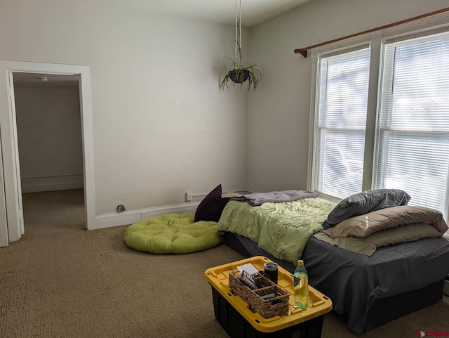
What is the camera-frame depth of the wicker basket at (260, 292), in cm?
194.4
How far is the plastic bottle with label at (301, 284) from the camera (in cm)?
200.8
